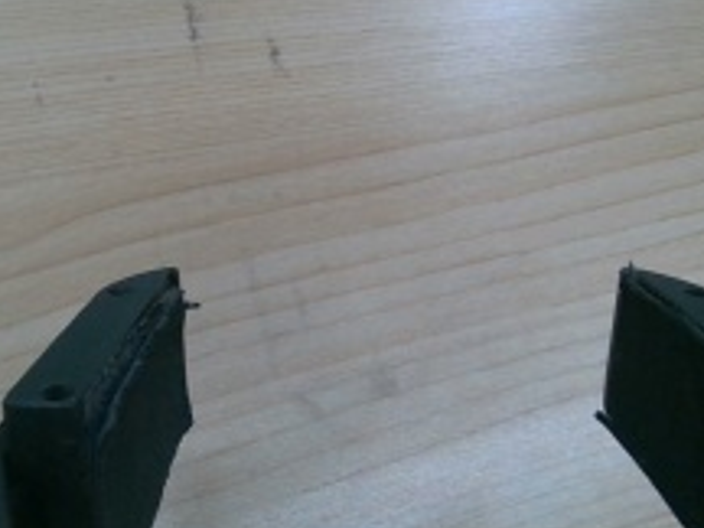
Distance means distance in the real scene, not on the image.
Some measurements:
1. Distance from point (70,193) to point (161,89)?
4.0 cm
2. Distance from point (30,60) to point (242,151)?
6.6 cm
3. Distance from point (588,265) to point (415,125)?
5.8 cm
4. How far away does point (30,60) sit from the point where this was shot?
18.9 cm
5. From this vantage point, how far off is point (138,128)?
18.0 cm
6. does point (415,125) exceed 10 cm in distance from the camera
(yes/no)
Yes
